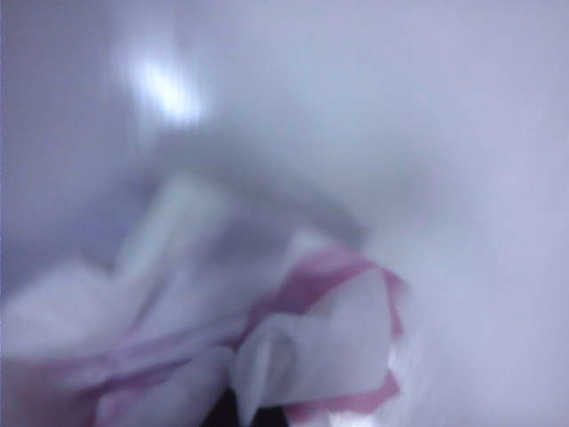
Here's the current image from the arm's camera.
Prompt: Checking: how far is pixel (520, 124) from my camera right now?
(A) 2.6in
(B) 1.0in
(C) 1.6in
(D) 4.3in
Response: D

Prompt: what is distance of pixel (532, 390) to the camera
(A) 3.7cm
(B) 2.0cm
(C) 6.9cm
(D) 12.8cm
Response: D

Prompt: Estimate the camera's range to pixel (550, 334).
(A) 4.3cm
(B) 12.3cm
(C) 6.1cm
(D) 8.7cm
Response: B

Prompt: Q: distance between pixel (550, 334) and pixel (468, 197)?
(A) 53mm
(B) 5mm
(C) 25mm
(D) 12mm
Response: A

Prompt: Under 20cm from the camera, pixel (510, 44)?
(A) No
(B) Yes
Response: B

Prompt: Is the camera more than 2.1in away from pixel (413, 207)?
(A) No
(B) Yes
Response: B

